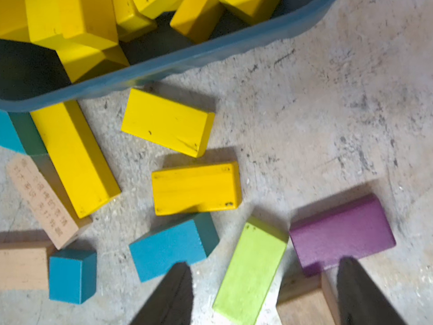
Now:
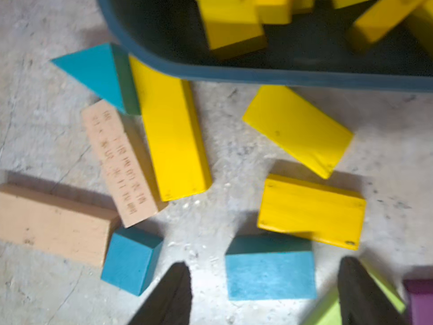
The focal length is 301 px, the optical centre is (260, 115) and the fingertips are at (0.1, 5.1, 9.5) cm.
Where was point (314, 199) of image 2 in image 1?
[191, 177]
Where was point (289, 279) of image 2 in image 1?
[182, 250]
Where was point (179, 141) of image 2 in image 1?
[80, 165]
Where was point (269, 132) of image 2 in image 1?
[143, 134]
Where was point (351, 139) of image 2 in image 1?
[214, 118]
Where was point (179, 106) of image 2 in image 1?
[74, 136]
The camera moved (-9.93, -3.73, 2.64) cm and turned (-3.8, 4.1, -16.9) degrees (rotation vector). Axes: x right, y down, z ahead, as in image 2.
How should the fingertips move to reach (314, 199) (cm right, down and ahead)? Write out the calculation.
Same point in image 1: (191, 177)
Lens distortion: small
Corrected for the turn = (191, 177) rotated by (3.8, -4.1, 16.9) degrees = (157, 132)
Parallax in x = 157 - 314 = -157 px
Pixels from centre = 157 - 260 = -103 px
Depth = (focal length × move right - pixels from centre × move ahead) / parallax = (301 × (-9.93) - (-103) × 2.64) / (-157) = (-2988.93 - (-271.92)) / (-157) = -2717.01 / (-157) = 17.3 cm
Right of the camera ≈ 3.1 cm
Down from the camera ≈ 4.6 cm
From the fingertips = (right, down, depth) - fingertips = (3.1, 4.6, 17.3) - (0.1, 5.1, 9.5) = (3.0, -0.5, 7.8) cm
Is that point where the fingertips would close? no
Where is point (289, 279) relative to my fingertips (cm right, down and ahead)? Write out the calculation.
Same point in image 1: (182, 250)
Lens distortion: small
Corrected for the turn = (182, 250) rotated by (3.8, -4.1, 16.9) degrees = (128, 199)
Parallax in x = 128 - 289 = -161 px
Pixels from centre = 128 - 260 = -132 px
Depth = (focal length × move right - pixels from centre × move ahead) / parallax = (301 × (-9.93) - (-132) × 2.64) / (-161) = (-2988.93 - (-348.48)) / (-161) = -2640.45 / (-161) = 16.4 cm
Right of the camera ≈ 1.6 cm
Down from the camera ≈ 8.4 cm
From the fingertips = (right, down, depth) - fingertips = (1.6, 8.4, 16.4) - (0.1, 5.1, 9.5) = (1.5, 3.3, 6.9) cm
Is that point where the fingertips would close? no
